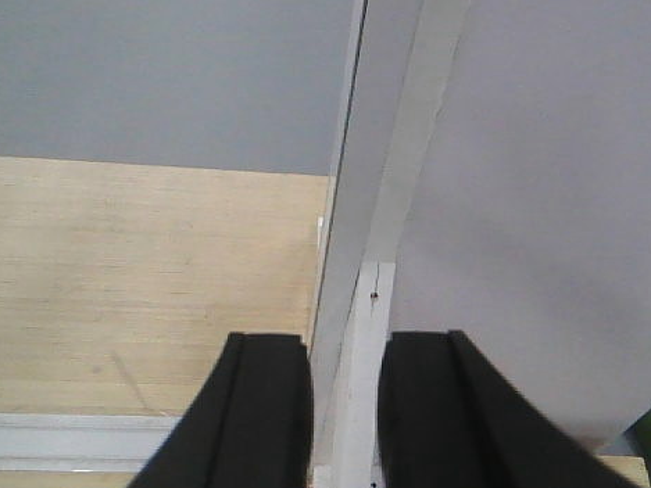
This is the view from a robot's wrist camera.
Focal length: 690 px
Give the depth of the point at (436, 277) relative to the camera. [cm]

~61.8cm.

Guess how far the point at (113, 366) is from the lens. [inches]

~43.4in.

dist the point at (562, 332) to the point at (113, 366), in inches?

~27.8in.

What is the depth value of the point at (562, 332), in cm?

~69.8cm.

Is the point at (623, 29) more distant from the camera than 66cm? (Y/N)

N.

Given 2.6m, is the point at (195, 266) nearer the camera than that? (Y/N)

Y.

